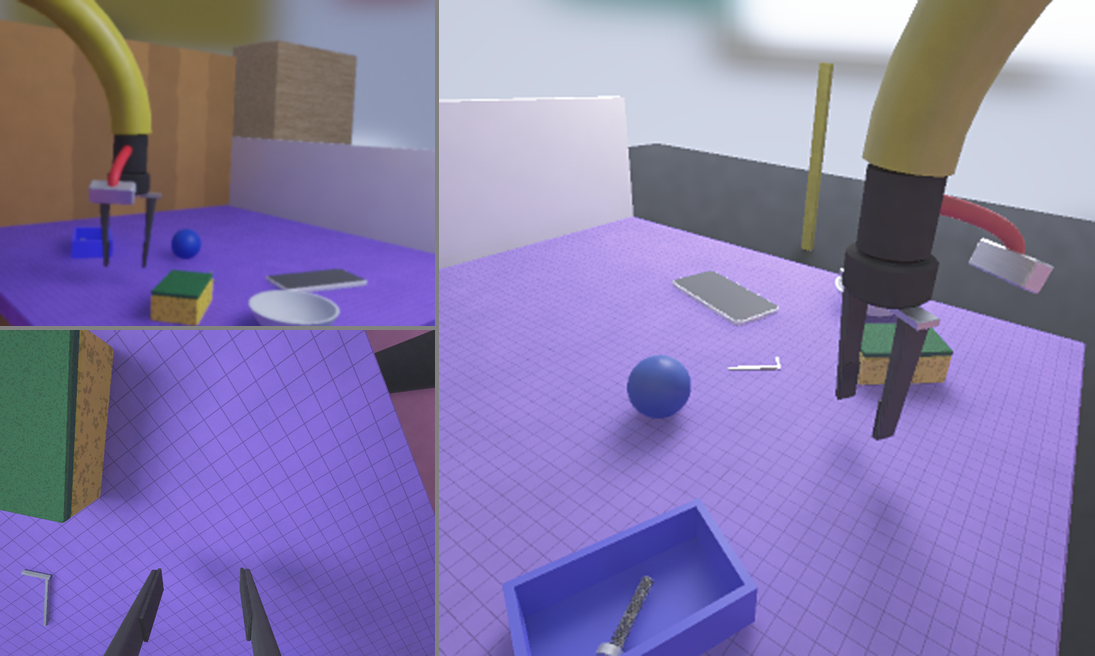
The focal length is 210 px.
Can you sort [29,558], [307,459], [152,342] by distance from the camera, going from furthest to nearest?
[29,558]
[307,459]
[152,342]

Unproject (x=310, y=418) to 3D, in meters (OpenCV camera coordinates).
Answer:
(0.061, -0.049, 0.140)

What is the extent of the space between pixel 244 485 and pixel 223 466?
0.021 meters

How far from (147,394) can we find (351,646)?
0.951 feet

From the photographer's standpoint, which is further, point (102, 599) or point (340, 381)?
point (102, 599)

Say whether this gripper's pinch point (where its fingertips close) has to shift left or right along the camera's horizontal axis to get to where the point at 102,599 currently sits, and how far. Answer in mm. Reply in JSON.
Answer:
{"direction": "left", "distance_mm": 89}

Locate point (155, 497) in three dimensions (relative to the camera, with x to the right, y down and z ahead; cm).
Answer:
(-4.5, 0.3, 15.5)

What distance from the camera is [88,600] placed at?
0.186m

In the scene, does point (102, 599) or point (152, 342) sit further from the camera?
point (102, 599)

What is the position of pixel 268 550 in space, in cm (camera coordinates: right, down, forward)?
(4.2, 4.7, 17.3)

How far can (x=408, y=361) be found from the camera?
0.314m

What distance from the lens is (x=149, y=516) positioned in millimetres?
161

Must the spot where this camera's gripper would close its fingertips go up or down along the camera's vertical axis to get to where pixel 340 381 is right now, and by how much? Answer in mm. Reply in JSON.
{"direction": "up", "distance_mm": 127}

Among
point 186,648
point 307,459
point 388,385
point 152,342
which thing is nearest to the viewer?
point 152,342

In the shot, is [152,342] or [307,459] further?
[307,459]

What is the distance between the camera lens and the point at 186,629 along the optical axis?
0.658 feet

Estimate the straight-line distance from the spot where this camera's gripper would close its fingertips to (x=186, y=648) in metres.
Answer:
0.116

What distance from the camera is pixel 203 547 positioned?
171 mm

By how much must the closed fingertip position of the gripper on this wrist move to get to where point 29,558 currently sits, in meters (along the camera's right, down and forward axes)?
(-0.139, -0.005, 0.026)

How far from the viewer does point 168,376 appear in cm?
13.0

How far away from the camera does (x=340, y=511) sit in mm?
163

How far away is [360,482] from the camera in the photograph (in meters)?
0.156

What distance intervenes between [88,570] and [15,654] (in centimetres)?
13.2

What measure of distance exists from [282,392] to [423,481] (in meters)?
0.533

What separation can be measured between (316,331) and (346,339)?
19 millimetres

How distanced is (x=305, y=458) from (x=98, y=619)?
8.79 inches

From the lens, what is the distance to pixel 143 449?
0.144m
